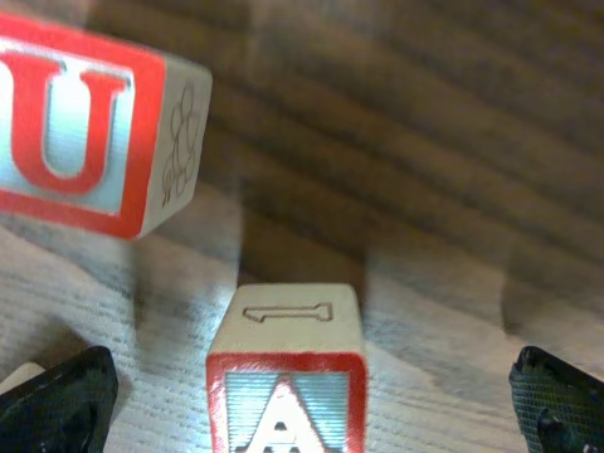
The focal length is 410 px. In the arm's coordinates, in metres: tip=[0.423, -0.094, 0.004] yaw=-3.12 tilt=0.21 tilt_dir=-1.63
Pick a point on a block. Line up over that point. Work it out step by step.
Block: pixel (84, 106)
Where the gripper would land: (306, 371)
Offset right in the picture ≈ -0.035 m
Offset up in the picture ≈ 0.059 m
Picture right, in the arm's axes = (cos(yaw), sin(yaw)) = (cos(-3.12), sin(-3.12)) = (-1.000, -0.022)
Picture up, in the arm's axes = (-sin(yaw), cos(yaw)) = (0.022, -1.000)
Move = offset right × picture right + offset up × picture up = -0.035 × (-1.000, -0.022) + 0.059 × (0.022, -1.000) = (0.036, -0.058) m
New position = tip + move = (0.423, -0.094) + (0.036, -0.058) = (0.459, -0.152) m
Length of the move = √(0.036² + (-0.058)²) = 0.068 m
Lined up before the move (within 0.02 m)? 0.068 ≥ 0.02, so no
